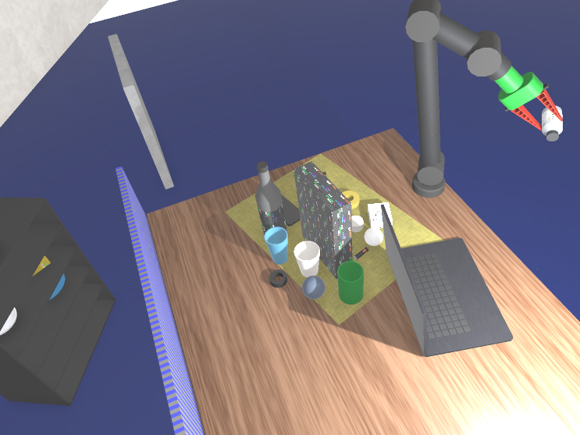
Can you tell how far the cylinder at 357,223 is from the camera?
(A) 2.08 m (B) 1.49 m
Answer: (B)
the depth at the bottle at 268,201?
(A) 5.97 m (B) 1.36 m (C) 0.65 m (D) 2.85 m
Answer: (B)
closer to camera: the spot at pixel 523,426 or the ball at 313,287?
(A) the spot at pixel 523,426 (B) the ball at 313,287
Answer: (A)
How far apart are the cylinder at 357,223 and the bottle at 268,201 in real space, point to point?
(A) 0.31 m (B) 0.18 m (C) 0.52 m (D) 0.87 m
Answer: (A)
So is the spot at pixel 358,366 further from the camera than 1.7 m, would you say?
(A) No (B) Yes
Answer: (A)
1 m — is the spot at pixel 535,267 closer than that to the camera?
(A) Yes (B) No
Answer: (B)
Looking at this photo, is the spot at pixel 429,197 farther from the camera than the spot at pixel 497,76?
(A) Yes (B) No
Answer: (A)
